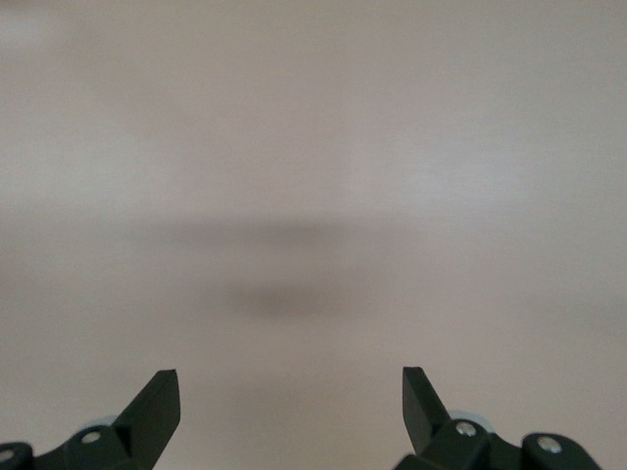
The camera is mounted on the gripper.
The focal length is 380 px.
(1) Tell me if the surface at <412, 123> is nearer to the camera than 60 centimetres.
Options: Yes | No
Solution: Yes
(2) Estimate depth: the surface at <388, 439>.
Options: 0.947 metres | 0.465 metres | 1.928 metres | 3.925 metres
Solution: 0.465 metres
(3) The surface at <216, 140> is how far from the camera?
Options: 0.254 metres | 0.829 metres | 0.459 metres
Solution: 0.459 metres
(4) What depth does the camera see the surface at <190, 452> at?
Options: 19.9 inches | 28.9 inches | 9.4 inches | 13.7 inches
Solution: 19.9 inches
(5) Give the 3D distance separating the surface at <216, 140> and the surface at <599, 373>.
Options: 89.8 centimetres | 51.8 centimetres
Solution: 51.8 centimetres
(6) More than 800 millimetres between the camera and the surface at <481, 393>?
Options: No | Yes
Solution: No
